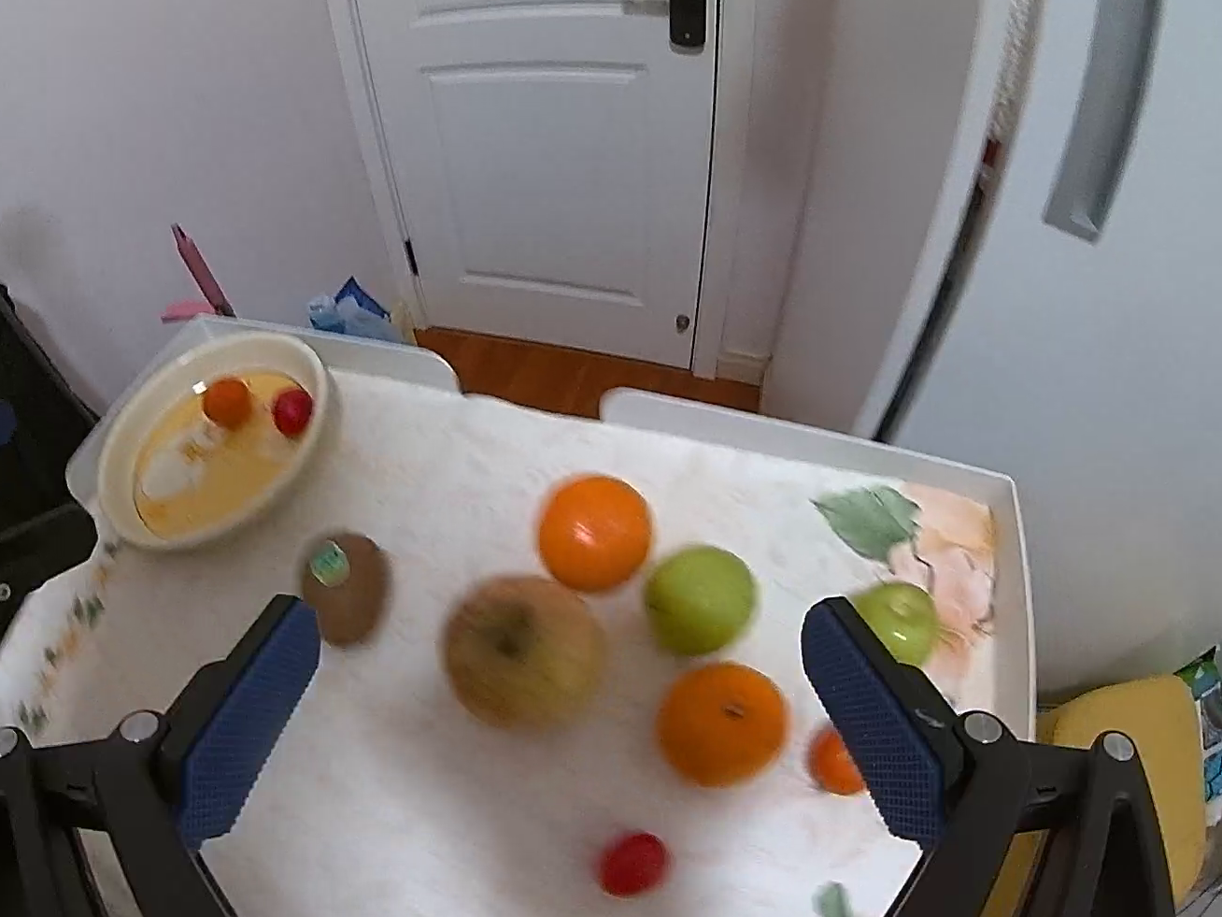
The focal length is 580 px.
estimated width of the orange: 2.2 inches
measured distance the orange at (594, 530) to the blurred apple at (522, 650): 2.8 inches
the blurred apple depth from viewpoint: 8.5 inches
